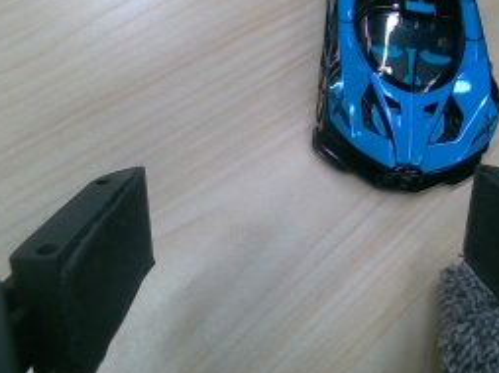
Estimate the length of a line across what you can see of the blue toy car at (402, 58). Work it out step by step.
Real size ≈ 6.5 cm
Endpoints: (323, 58), (488, 58)
Size in pixels = 488 - 323 = 165 px
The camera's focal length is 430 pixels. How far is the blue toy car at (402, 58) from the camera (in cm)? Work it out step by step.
Depth = focal length × real size / size in pixels = 430 × 6.5 / 165 = 16.9 cm
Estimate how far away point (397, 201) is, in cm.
16.4
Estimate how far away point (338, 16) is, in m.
0.17
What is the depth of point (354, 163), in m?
0.16
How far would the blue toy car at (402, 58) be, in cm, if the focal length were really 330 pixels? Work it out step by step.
Depth = focal length × real size / size in pixels = 330 × 6.5 / 165 = 13.0 cm
